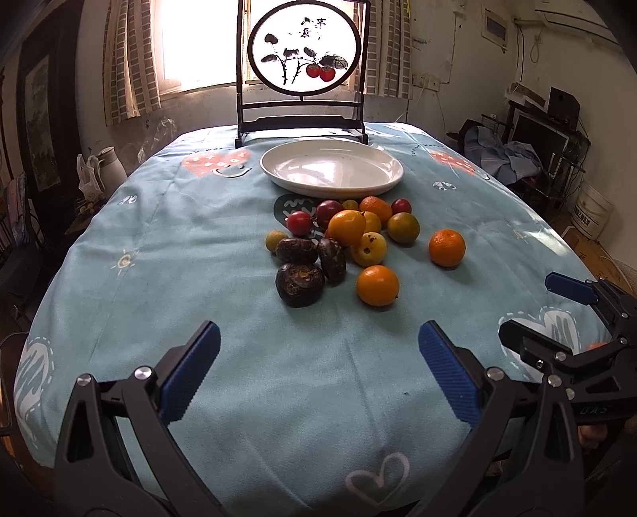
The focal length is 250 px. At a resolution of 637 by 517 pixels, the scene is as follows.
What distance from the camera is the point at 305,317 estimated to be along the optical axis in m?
0.211

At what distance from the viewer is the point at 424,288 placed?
238 mm

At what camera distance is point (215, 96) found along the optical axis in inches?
39.08

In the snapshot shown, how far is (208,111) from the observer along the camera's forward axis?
1030mm

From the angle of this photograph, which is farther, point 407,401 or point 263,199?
point 263,199

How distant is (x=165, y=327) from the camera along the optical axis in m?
0.187

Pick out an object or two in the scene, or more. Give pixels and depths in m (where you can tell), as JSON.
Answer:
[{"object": "light blue patterned tablecloth", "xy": [199, 246], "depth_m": 0.275}, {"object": "empty white plate", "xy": [332, 167], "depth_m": 0.458}, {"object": "dark framed round painted screen", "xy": [304, 67], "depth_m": 0.523}, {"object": "white jug", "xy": [107, 165]}]

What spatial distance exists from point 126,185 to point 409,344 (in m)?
0.556

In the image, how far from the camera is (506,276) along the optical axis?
0.791 ft

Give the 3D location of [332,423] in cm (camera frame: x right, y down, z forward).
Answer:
(0.9, 11.4, 13.3)

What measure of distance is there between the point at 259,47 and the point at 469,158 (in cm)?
111.0

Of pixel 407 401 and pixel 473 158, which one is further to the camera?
pixel 473 158

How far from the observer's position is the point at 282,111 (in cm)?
112.1

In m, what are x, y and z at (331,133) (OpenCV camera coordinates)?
(0.039, -0.368, 0.693)

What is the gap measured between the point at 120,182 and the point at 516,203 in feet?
4.493

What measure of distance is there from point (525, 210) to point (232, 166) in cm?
64.1

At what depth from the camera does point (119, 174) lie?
749mm

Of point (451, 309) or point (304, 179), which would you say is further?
point (304, 179)
